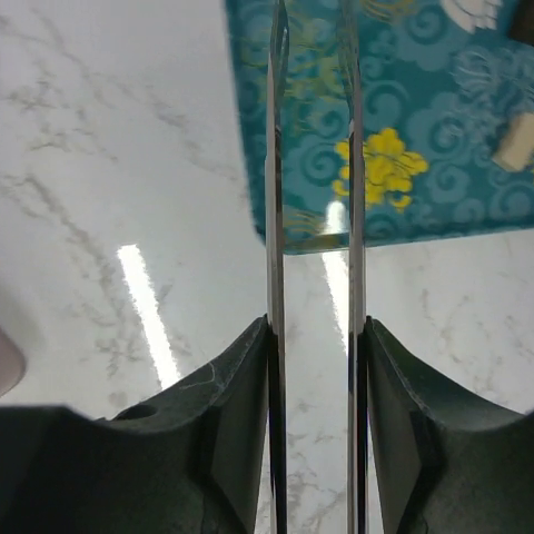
the teal tray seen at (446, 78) left/right of gripper: right
the teal tray depth estimate: 28.2 cm
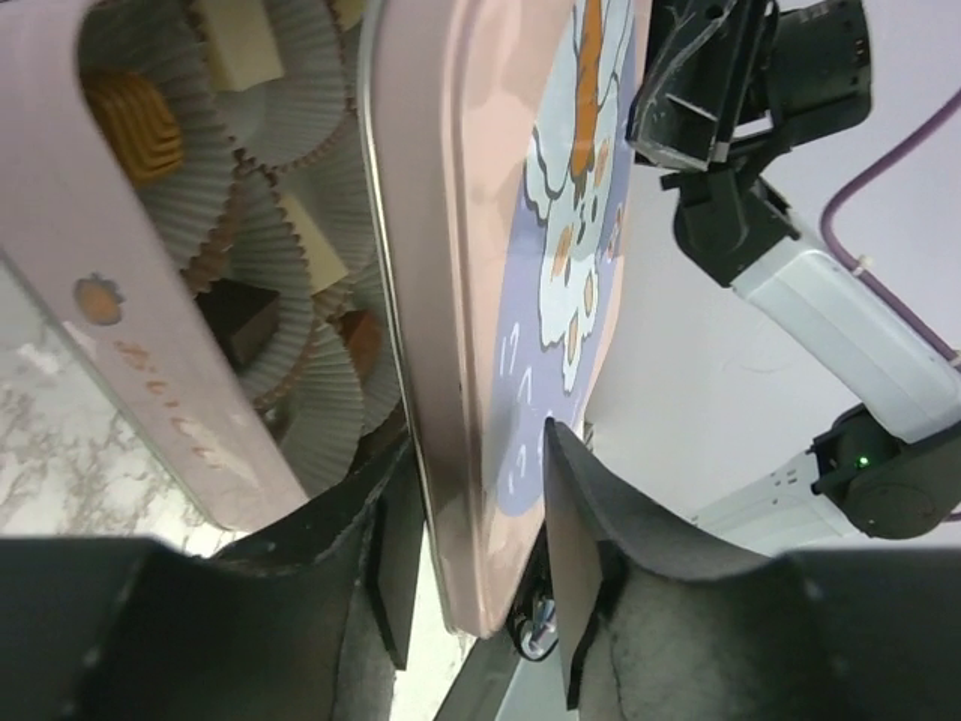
the chocolate seen at (242, 314) left/right of gripper: left
the chocolate seen at (242, 314) depth estimate: 18.4 cm
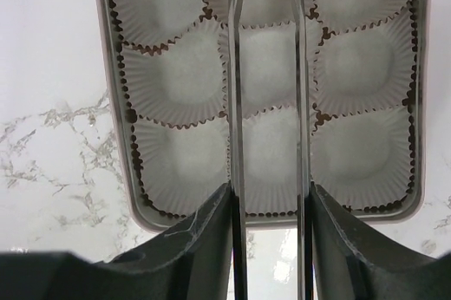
the tray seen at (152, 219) left/right of gripper: left
the tray depth estimate: 21.9 cm
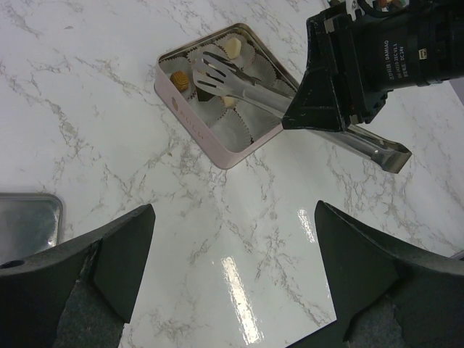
the silver metal plate seen at (31, 217) left/right of gripper: left
the silver metal plate seen at (31, 217) depth estimate: 32.5 cm
